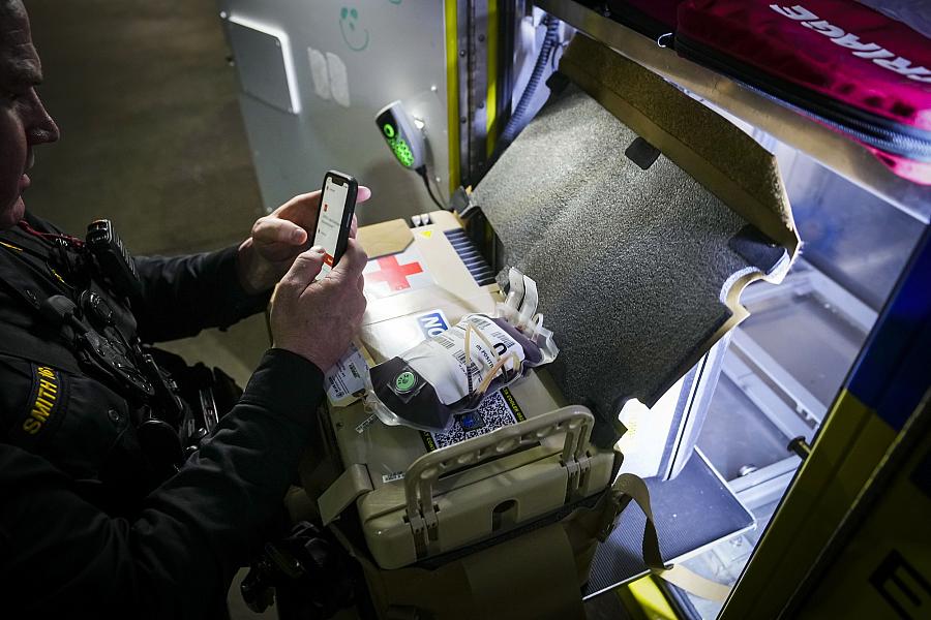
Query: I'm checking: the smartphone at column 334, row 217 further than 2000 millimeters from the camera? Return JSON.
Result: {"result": false}
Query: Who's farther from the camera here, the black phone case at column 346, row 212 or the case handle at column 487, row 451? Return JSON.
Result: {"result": "black phone case"}
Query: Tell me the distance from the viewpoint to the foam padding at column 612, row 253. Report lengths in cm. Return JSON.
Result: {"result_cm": 95.8}
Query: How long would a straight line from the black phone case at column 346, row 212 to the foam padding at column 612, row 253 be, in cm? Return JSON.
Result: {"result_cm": 33.8}
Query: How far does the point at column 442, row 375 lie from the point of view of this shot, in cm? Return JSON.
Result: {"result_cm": 88.2}
